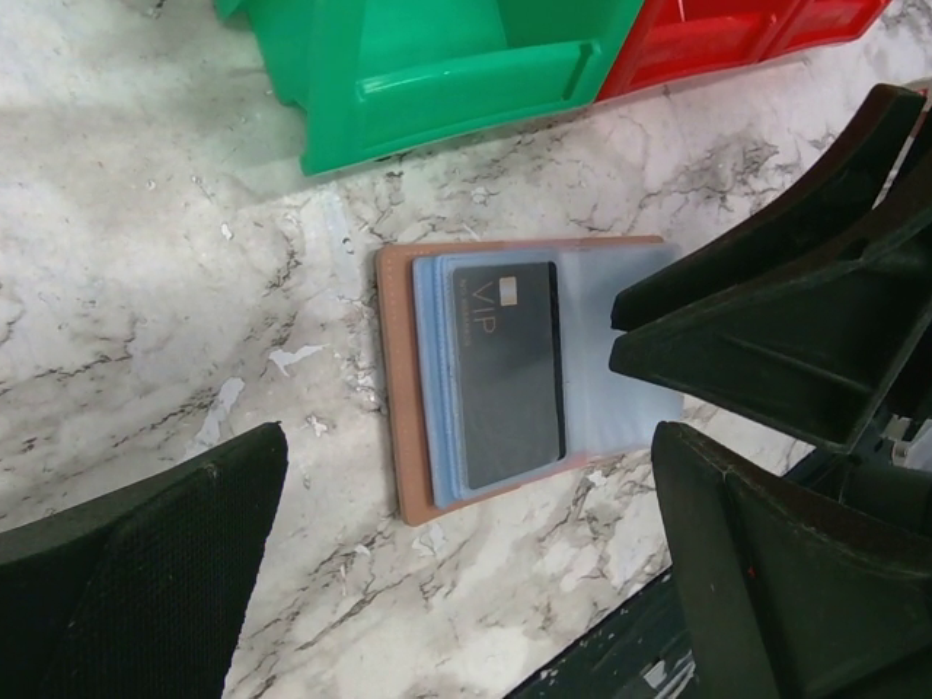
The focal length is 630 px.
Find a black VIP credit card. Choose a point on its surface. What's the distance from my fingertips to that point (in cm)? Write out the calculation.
Where the fingertips would meet: pixel (468, 436), depth: about 14.9 cm
Black VIP credit card: pixel (508, 342), depth: about 25.3 cm
Forward = object depth - fingertip depth = 25.3 - 14.9 = 10.4 cm
Right of the fingertips: about 1.1 cm
Down from the fingertips: about -2.4 cm
Total distance = sqrt(forward^2 + right^2 + down^2) = sqrt(10.4^2 + 1.1^2 + (-2.4)^2) = 10.7 cm
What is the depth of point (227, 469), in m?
0.115
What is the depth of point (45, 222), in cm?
16.7
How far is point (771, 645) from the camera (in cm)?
8.8
